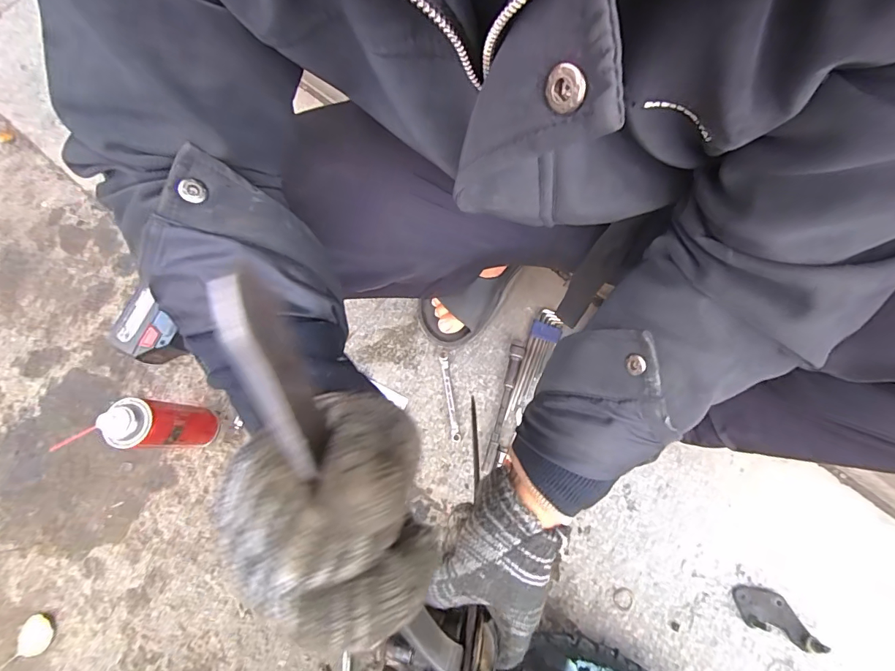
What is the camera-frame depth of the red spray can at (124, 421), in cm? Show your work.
Edges: (56, 443), (213, 439)
Physical span across the view ~ 20.4 cm
Span in the image = sqrt((213 - 56)**2 + (443 - 439)**2) = 157 px
Focal length ~ 440 px
Distance = focal length * physical span / span in the image = 440 * 20.4 / 157 = 57.2 cm
